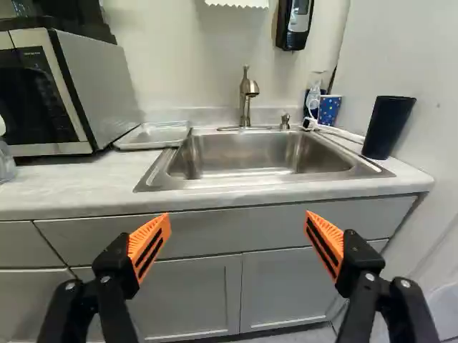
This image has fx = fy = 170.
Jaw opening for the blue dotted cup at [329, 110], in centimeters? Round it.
Something like 8 cm.
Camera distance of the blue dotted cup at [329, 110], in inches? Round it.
29 in from the camera.
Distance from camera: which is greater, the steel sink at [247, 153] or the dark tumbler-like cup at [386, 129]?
Looks like the steel sink.
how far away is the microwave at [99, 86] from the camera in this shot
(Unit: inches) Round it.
It's about 20 in away.
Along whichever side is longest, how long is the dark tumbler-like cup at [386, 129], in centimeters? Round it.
Around 17 cm, longest side.
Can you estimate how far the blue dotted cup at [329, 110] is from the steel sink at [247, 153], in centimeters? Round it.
My estimate is 40 cm.
